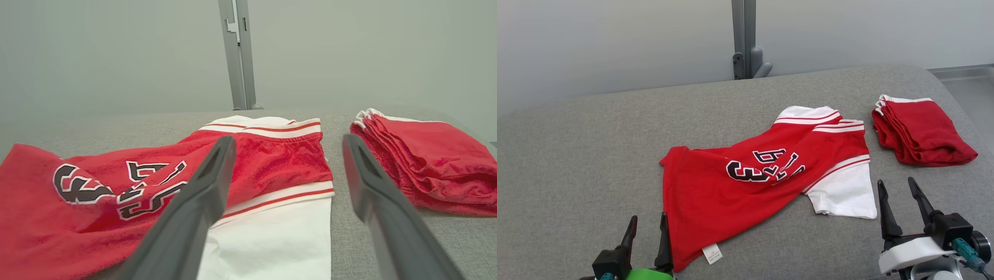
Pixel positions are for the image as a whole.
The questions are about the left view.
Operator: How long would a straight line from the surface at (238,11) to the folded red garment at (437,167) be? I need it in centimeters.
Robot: 64.0 centimeters.
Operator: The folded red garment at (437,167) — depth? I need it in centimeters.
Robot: 26.2 centimeters.
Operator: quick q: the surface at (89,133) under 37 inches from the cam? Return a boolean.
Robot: True
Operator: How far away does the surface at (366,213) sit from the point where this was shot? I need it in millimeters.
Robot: 79 millimeters.
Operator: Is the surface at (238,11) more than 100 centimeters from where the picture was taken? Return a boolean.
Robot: False
